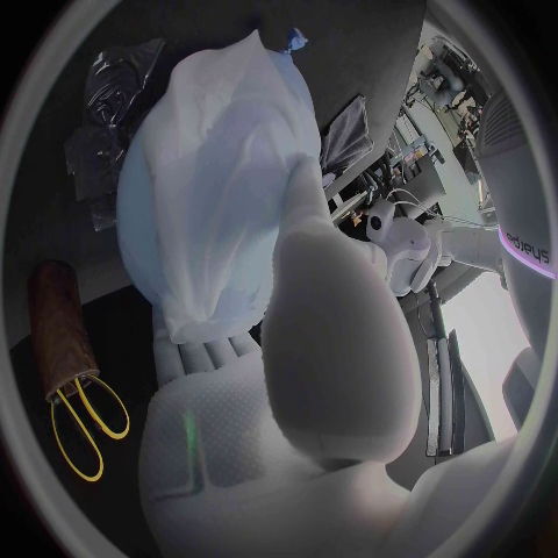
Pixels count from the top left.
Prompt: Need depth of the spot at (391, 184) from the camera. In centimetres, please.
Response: 61.1 centimetres

